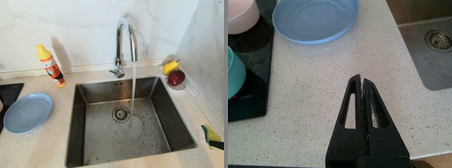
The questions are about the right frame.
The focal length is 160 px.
Question: closer one? the spot at 418,38 / the plate seen at 316,19
Reply in plain English.
Answer: That's the plate seen at 316,19.

Question: closer one? the spot at 315,46 / the spot at 451,36
Reply in plain English.
Answer: That's the spot at 315,46.

Question: closer one? the spot at 410,101 / the spot at 413,4
Reply in plain English.
Answer: That's the spot at 410,101.

Question: Check whether the distance from the camera to the spot at 238,52 exceeds 9 inches. True or false?
Answer: true

Question: How far into the scene is the spot at 381,41, counting from the camera (inches)? Reply in plain English.
Answer: 13.8 inches from the camera.

Question: Let me check the distance from the spot at 315,46 to the plate seen at 316,19. (Unit: inches) Reply in plain English.
Answer: It's about 3.4 inches.

